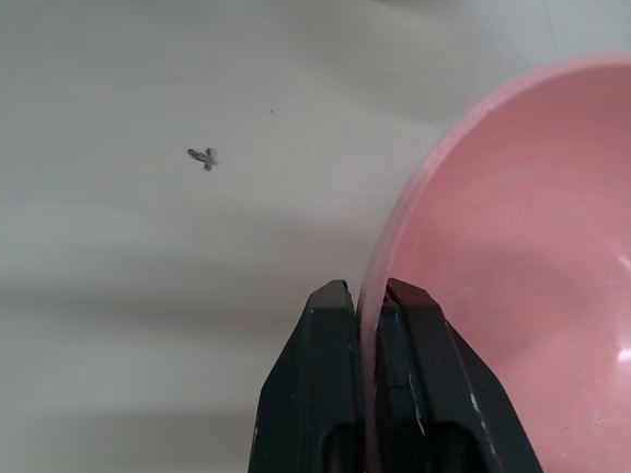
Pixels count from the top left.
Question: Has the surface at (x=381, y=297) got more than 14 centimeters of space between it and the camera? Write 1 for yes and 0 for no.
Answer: 0

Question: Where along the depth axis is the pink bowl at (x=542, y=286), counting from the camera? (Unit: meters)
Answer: 0.129

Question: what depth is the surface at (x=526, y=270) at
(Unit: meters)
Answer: 0.127

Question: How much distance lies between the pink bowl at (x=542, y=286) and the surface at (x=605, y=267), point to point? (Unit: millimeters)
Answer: 24

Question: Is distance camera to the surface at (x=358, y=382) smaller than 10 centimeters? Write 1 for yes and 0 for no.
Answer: 1

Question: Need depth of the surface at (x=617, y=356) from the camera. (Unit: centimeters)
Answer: 13.7

